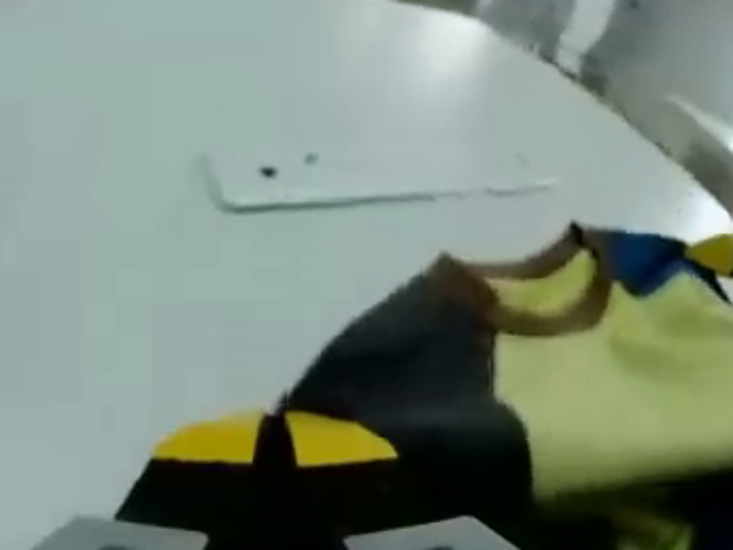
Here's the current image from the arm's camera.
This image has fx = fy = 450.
depth from camera for the surface at (166, 393)
A. 0.136 m
B. 0.293 m
A.
Does the surface at (60, 347) sit beyond the 0.06 m mark from the camera?
A. Yes
B. No
A.
How far away from the viewer does the surface at (147, 224) sit?
A. 0.378 m
B. 0.184 m
C. 0.775 m
B.
I need the depth offset of the surface at (415, 340) relative to the surface at (69, 500), please.
A. 0.042 m
B. 0.067 m
B.
Distance from the surface at (60, 347) to the surface at (69, 500)?
A. 0.026 m
B. 0.012 m
C. 0.005 m
D. 0.057 m
D.
depth of the surface at (451, 58)
A. 0.553 m
B. 2.732 m
C. 1.604 m
D. 0.941 m
A.
Please give distance of the surface at (166, 393) from the surface at (415, 340).
A. 0.053 m
B. 0.090 m
B.
